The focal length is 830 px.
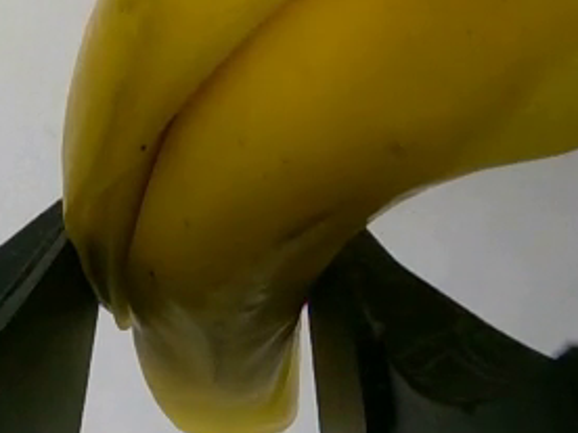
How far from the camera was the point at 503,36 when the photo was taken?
0.081m

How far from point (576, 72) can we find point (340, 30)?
0.024m

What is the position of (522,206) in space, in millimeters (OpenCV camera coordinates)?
(79, -4, 286)

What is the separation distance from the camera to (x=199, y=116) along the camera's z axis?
9.2cm

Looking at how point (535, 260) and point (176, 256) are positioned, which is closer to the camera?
point (176, 256)

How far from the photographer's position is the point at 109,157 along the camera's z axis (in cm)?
9.8

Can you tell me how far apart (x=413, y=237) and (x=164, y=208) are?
8.27 inches

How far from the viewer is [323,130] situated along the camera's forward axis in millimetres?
88

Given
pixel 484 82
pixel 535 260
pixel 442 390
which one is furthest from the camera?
pixel 535 260

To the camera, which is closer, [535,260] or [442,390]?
[442,390]

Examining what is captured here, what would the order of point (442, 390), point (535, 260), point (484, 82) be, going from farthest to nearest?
point (535, 260) → point (484, 82) → point (442, 390)

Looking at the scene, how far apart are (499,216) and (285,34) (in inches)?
8.62

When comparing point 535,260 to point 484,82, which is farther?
point 535,260

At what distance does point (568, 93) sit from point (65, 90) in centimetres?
21.9

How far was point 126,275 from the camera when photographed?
0.115 metres

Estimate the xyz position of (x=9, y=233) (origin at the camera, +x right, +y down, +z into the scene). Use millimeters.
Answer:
(-112, 7, 326)

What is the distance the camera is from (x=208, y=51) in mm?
87

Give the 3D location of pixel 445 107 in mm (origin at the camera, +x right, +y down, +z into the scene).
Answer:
(16, -11, 85)

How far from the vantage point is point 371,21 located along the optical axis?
3.22 inches

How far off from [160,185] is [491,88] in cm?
4.0

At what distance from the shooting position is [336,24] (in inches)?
3.25

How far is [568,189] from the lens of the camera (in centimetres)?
27.9

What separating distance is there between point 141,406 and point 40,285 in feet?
0.998
